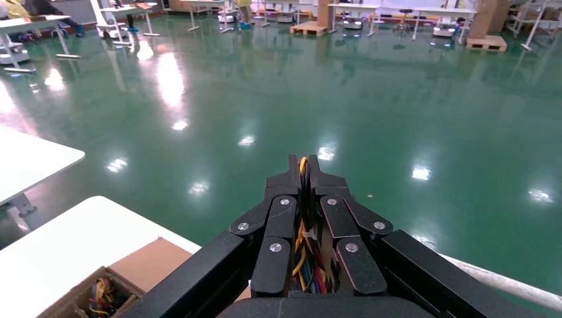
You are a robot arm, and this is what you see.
is the camera less than 11 ft away from the spot at pixel (75, 185)
yep
Distance of the spot at pixel (70, 25) relative to the spot at pixel (548, 95) in feet?
27.6
I want to know how far the spot at pixel (70, 25) is from the camera. I need it in feet.
19.2
What's the distance from my viewpoint to the spot at pixel (548, 95) in feet?
12.7
